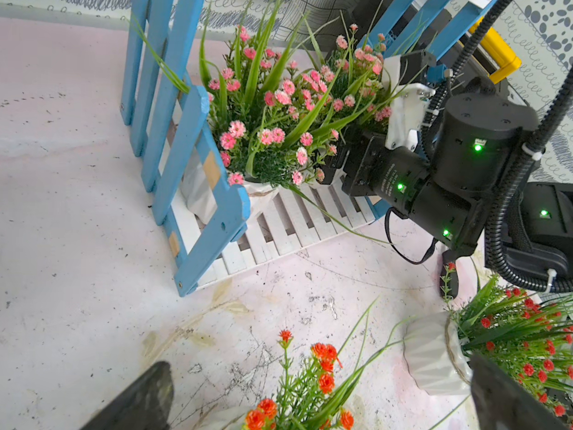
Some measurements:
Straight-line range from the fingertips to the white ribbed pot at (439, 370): 32.3 cm.
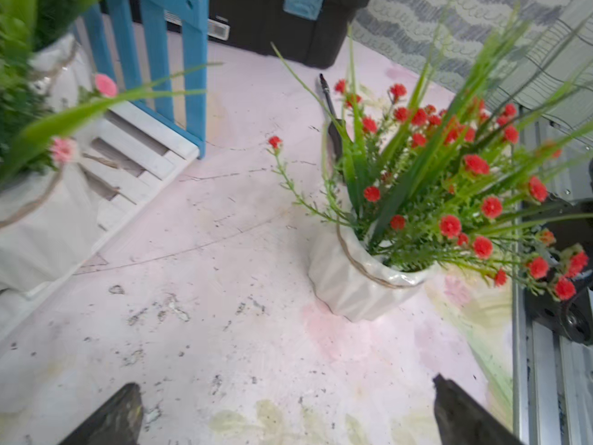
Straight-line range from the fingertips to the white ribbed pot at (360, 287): 13.9 cm.
